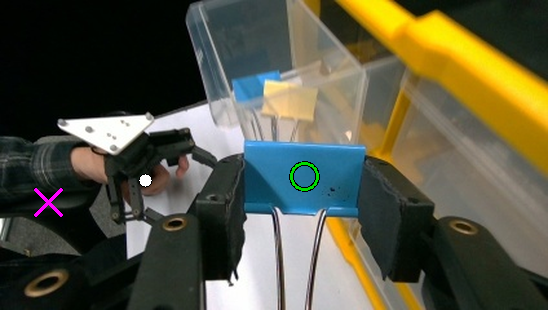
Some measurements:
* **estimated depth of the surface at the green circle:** 89 millimeters
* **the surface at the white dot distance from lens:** 365 millimeters
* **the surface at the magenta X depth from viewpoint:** 430 millimeters
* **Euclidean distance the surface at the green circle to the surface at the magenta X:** 499 millimeters
